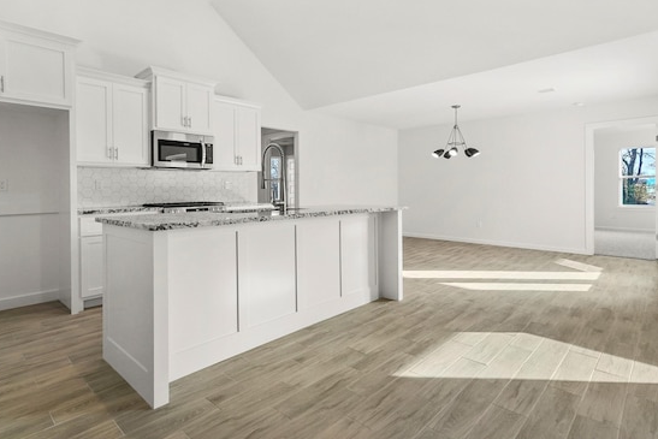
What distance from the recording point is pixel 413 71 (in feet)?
16.5

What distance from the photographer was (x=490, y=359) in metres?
2.57

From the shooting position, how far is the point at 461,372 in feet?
7.79

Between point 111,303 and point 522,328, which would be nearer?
point 111,303

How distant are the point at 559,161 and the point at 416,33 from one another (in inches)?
158

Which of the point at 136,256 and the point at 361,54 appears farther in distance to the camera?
the point at 361,54

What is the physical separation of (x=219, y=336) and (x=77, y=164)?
243 centimetres

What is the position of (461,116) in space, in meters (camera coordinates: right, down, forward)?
(2.51, -1.98, 7.32)

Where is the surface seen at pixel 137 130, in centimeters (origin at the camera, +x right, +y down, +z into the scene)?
(-213, -99, 407)

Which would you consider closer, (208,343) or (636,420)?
(636,420)

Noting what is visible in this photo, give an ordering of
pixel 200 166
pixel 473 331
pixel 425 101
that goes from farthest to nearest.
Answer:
1. pixel 425 101
2. pixel 200 166
3. pixel 473 331

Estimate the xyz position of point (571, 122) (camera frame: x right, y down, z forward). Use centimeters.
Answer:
(413, -167, 666)

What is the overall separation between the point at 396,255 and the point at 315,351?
1477mm

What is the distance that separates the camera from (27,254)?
3.65 meters

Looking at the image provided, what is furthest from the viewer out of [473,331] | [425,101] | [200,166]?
[425,101]

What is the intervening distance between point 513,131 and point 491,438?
6.79 meters

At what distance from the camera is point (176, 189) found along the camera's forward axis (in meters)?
4.89

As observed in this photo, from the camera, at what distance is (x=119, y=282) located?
7.25 feet

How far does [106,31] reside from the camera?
417cm

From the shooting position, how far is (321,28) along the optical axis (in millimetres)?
4919

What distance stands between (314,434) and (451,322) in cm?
182

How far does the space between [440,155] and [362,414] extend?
19.0ft

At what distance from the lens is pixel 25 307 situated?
3583 millimetres
